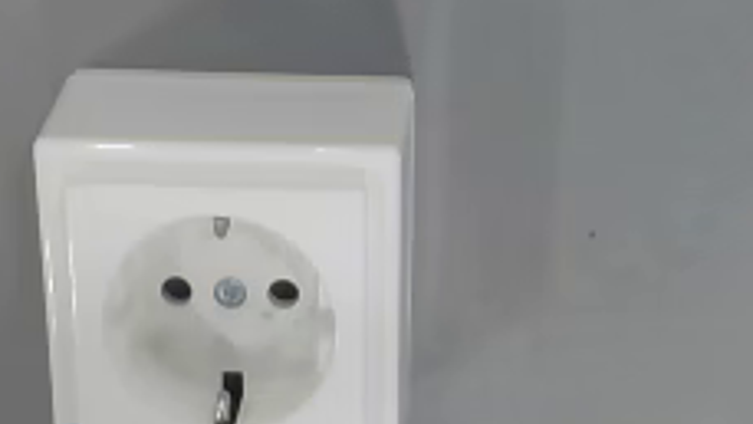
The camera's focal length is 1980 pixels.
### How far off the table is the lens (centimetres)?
36.2 cm

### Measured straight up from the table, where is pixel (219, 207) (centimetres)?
4.6 cm

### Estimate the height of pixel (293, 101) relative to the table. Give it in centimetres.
1.6 cm

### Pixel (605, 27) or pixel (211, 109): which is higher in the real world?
Pixel (211, 109)

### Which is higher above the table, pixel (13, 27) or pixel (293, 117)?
Pixel (293, 117)

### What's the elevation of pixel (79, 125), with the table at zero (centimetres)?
3.5 cm

